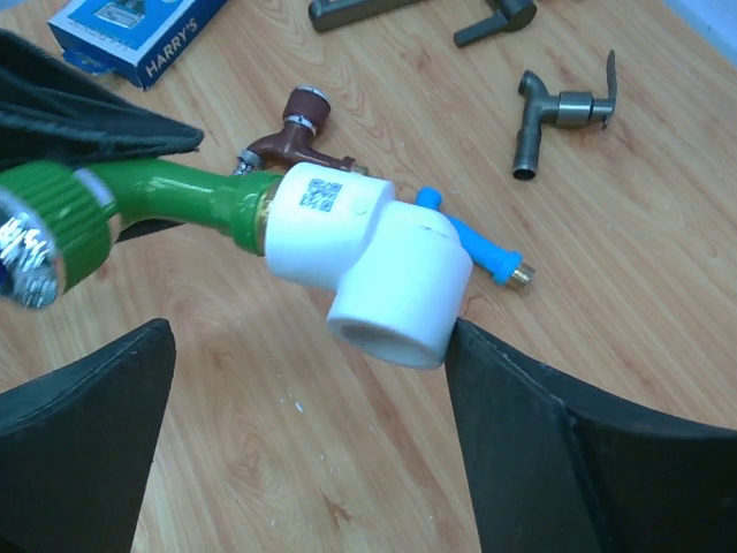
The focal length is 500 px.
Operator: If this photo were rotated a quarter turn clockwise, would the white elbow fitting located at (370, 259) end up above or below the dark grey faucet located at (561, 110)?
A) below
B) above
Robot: B
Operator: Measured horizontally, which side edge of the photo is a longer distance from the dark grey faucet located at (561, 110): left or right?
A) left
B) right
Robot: A
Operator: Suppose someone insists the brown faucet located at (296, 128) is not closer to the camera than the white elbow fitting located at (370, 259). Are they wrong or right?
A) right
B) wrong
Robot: A
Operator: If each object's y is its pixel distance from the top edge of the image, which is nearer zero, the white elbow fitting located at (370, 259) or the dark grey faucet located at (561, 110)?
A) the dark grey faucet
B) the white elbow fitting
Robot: A
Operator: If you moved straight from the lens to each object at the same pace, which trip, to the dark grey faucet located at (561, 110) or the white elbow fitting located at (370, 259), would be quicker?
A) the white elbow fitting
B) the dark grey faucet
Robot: A
